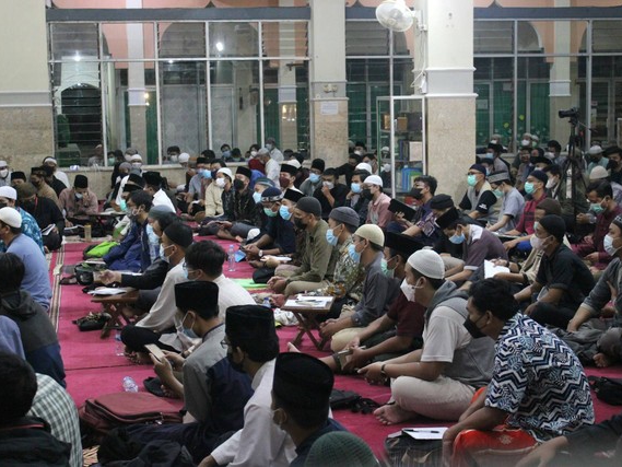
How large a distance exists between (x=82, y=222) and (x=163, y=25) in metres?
6.57

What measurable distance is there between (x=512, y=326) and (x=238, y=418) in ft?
4.35

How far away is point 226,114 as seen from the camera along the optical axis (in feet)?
72.9

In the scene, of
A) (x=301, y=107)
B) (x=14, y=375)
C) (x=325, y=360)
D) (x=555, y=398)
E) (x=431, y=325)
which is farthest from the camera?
(x=301, y=107)

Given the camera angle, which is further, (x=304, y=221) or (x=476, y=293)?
(x=304, y=221)

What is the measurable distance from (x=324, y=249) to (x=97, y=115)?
12785mm

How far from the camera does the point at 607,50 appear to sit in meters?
22.3

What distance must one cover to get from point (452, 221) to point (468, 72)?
612 cm

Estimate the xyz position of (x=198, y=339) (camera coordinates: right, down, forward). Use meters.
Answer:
(-0.71, 0.67, 6.91)

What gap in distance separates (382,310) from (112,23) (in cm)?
1491

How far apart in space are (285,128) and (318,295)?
1383cm

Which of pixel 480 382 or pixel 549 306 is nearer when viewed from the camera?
pixel 480 382

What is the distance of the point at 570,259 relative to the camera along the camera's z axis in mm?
8056

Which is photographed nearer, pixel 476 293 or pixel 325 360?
pixel 476 293

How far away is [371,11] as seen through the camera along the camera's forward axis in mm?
21532

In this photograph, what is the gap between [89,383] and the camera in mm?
7538

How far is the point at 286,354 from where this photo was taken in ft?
13.3

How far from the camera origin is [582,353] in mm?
7571

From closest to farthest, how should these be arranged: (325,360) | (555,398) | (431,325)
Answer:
(555,398), (431,325), (325,360)

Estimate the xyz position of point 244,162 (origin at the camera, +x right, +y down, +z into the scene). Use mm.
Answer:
(-1321, -1408, 21640)

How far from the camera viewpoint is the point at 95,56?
21232mm

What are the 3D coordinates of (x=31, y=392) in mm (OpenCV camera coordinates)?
(-1006, 570, 3925)

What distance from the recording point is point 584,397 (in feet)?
15.9
